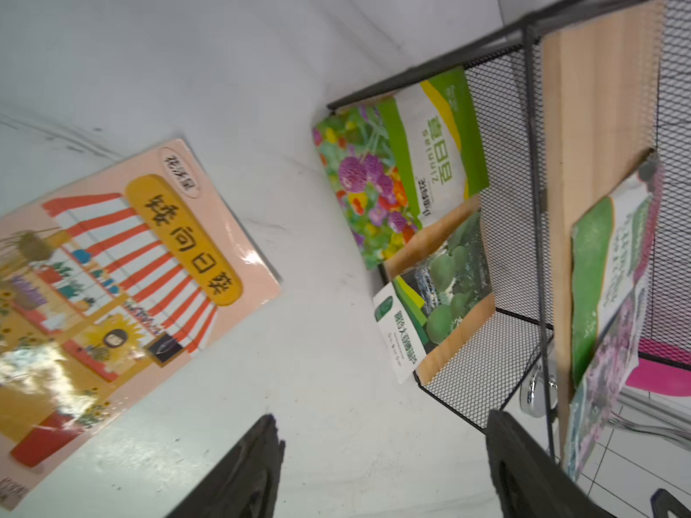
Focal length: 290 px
Please report the distance between the fingertips and the green packet at <401, 150>. Measure in inches.
8.1 inches.

